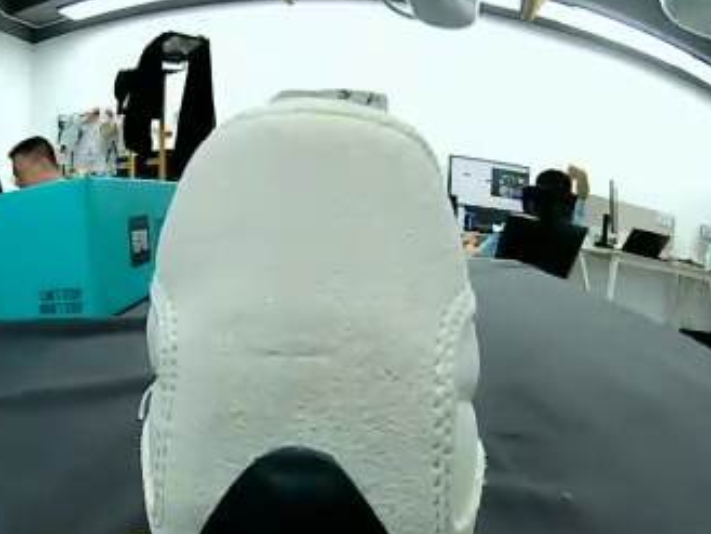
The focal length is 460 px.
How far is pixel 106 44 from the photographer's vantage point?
301.3 cm

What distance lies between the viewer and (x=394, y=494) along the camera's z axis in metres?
0.062

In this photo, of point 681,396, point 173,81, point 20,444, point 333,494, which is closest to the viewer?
point 333,494

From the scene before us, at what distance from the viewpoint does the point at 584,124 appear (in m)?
3.186

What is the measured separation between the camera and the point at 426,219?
7.3 centimetres

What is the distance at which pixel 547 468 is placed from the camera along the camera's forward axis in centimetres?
17.8

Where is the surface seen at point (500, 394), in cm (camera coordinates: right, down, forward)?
(8.9, 7.4, 26.0)

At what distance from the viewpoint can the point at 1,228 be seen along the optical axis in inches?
13.83

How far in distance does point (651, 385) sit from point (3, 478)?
0.405 meters

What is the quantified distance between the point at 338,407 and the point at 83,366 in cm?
27.8

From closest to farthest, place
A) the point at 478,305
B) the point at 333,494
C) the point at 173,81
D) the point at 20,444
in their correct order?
the point at 333,494, the point at 20,444, the point at 478,305, the point at 173,81

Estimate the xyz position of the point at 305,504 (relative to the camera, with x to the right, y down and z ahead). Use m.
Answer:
(-0.007, 0.033, 0.057)

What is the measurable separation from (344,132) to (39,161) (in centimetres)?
203.4

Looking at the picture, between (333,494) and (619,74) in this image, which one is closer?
(333,494)

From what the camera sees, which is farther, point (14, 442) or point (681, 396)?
point (681, 396)

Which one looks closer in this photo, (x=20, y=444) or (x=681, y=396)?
(x=20, y=444)

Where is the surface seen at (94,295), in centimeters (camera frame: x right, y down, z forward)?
(-23.7, 1.6, 37.0)

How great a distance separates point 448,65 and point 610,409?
3331 mm

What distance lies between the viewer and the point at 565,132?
3.193 m

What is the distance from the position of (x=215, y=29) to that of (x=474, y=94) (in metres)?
1.942

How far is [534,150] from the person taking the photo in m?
3.204

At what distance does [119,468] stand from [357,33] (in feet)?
11.287

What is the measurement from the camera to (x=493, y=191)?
3.134m
